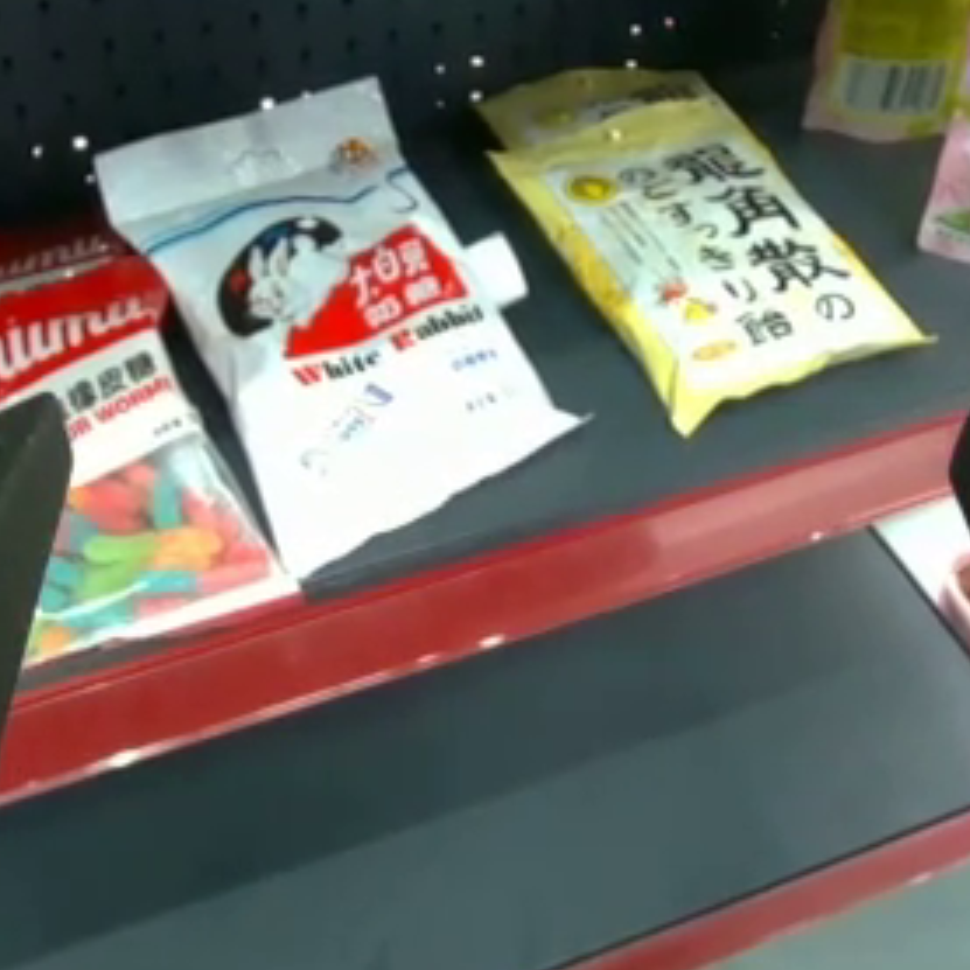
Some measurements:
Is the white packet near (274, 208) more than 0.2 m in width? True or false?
False.

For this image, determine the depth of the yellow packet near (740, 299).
About 0.510 m.

